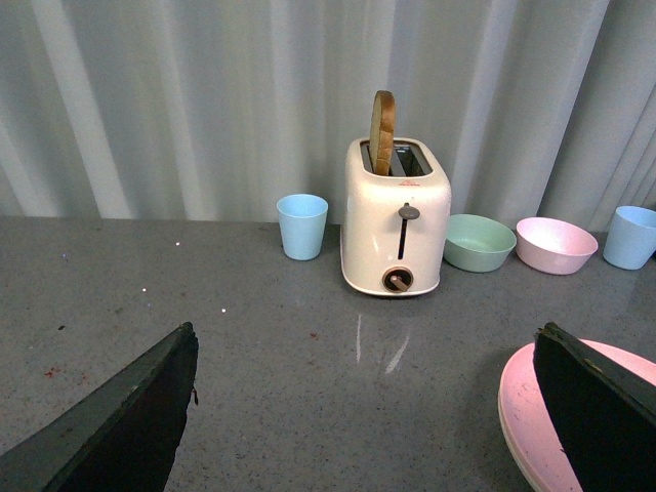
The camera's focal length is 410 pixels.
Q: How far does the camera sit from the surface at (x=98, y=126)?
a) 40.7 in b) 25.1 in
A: b
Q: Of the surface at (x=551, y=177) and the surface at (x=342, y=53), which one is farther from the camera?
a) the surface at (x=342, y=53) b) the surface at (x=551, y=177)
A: b
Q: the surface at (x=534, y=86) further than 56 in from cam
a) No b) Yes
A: a
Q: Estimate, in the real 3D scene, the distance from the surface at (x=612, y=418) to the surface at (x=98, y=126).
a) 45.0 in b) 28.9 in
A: b
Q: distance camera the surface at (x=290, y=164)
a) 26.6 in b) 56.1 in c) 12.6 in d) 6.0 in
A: a
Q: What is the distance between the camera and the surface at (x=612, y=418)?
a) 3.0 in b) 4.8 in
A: a
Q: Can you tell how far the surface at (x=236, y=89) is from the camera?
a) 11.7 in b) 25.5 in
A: b
